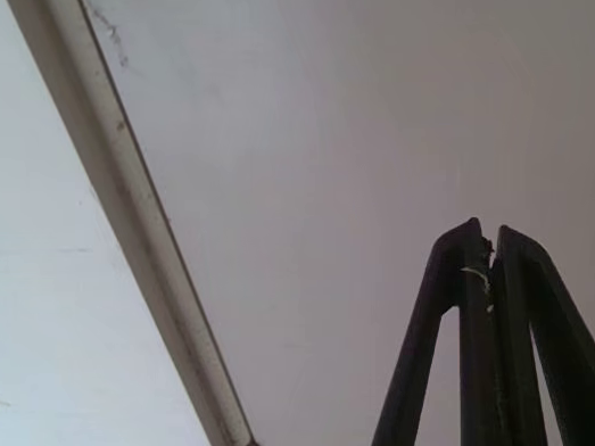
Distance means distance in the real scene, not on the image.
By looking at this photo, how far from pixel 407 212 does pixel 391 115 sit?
0.306 feet

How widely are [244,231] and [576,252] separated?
29.5 cm

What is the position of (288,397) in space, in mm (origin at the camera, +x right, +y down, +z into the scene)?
(-9, 191, 810)

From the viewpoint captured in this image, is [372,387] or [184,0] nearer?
[184,0]

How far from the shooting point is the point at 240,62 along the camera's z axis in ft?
1.887

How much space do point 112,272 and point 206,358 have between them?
0.154m

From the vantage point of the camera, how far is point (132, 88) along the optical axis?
0.604 m

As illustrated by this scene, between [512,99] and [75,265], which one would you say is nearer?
[512,99]

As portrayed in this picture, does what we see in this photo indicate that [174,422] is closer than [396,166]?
No

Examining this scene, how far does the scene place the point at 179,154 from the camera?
0.636 m

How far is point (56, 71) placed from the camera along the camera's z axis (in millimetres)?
588

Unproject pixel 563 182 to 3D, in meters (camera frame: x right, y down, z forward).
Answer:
(0.217, -0.034, 0.583)

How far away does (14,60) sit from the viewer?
0.577m

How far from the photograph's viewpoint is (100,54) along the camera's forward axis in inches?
23.38

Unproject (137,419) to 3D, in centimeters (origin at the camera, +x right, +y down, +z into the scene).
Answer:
(-17.2, 21.5, 82.9)

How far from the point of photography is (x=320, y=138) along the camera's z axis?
0.602 metres

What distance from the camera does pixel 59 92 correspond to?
23.41 inches

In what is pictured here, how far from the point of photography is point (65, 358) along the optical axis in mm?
781

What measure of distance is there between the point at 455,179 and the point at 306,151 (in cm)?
12.3

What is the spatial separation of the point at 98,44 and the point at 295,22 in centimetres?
15.1

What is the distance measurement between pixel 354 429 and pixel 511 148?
404mm
